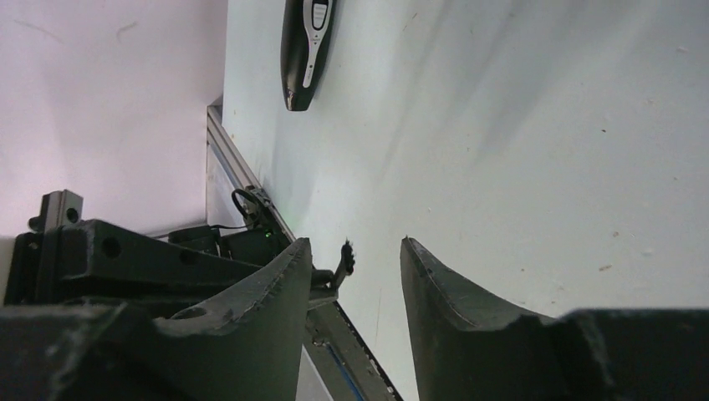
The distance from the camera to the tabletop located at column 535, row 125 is 18.1 cm.
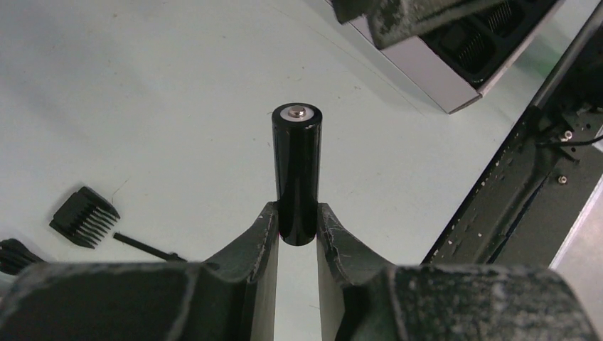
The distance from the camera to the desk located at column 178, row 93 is 34.4 cm.
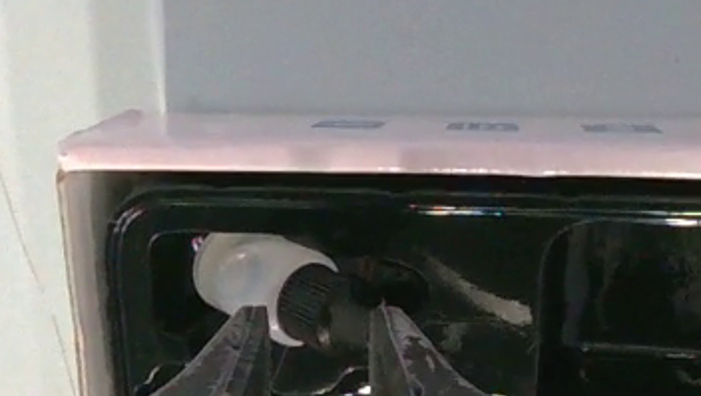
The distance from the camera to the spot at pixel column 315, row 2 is 22.5 cm.
